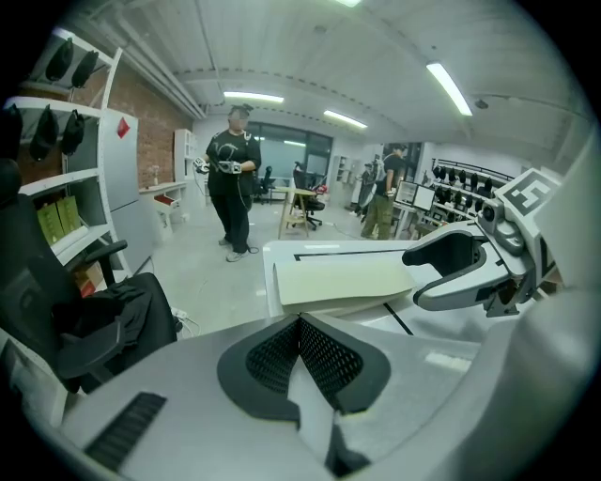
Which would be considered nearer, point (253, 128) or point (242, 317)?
point (242, 317)

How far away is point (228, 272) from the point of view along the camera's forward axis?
128.5 centimetres

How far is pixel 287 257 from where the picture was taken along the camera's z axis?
21.1 cm

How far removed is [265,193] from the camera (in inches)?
171.30

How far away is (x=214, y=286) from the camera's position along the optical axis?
110.1 centimetres

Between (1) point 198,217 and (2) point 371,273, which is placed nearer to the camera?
(2) point 371,273

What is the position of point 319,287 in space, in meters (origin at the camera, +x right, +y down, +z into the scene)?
(0.019, 0.044, 0.128)

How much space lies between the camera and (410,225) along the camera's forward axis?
3.040m

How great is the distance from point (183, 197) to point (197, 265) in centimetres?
182.2

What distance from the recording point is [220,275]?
122.9cm

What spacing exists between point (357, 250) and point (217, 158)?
4.719 ft

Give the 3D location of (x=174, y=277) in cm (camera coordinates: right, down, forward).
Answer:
(-120.0, 34.6, 107.1)

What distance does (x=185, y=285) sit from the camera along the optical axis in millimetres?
1031

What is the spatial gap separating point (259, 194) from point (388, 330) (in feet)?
15.535

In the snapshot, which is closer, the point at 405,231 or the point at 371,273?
the point at 371,273

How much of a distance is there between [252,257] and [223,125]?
434.0 cm

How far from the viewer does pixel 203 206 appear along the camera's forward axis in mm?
3183
